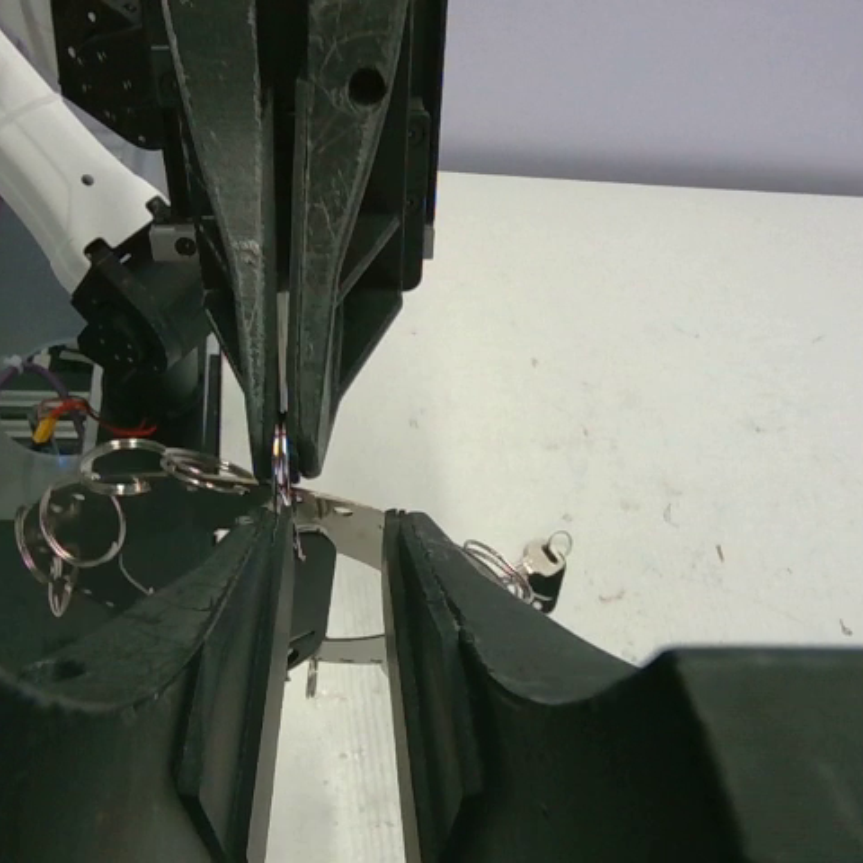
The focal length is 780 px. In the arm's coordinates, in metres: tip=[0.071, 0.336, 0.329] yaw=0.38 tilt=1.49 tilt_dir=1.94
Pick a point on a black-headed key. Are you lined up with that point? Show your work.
Black-headed key: at (543, 565)
Going straight down, the gripper lands at: (273, 815)
Offset right in the picture ≈ 0.169 m
Offset up in the picture ≈ 0.153 m
Picture right, in the arm's axes = (cos(yaw), sin(yaw)) = (cos(0.38), sin(0.38)) = (0.929, 0.371)
Picture up, in the arm's axes = (-sin(yaw), cos(yaw)) = (-0.371, 0.929)
Move = offset right · picture right + offset up · picture up = 0.169 · (0.929, 0.371) + 0.153 · (-0.371, 0.929) = (0.100, 0.205) m
Target = tip + move = (0.071, 0.336) + (0.100, 0.205) = (0.171, 0.541) m
Length of the move = √(0.100² + 0.205²) = 0.228 m
Lined up (within 0.02 m)? 0.228 ≥ 0.02, so no
